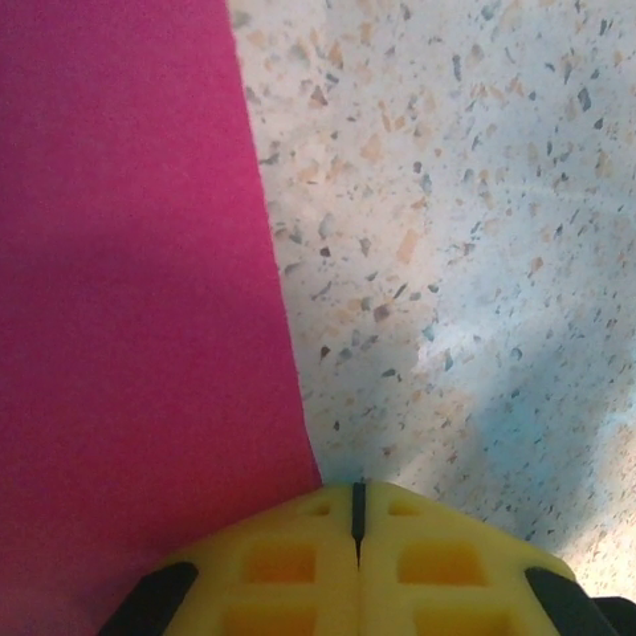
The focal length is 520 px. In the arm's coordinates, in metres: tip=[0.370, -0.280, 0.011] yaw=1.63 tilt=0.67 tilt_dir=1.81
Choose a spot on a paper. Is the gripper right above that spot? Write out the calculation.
Paper: pixel (102, 333)
Spot straight below the gripper: (352, 500)
Gap right in the picture: about -0.036 m
Gap up in the picture: about 0.042 m
Picture right, in the arm's axes = (cos(yaw), sin(yaw)) = (cos(1.63), sin(1.63)) = (-0.059, 0.998)
Picture up, in the arm's axes = (-sin(yaw), cos(yaw)) = (-0.998, -0.059)
Move = gap right * picture right + gap up * picture up = -0.036 * (-0.059, 0.998) + 0.042 * (-0.998, -0.059) = (-0.040, -0.038) m
Target = tip + move = (0.370, -0.280) + (-0.040, -0.038) = (0.330, -0.318) m
Distance to move = sqrt((-0.040)^2 + (-0.038)^2) = 0.055 m
Lined up (within 0.02 m)? 0.055 >= 0.02, so no
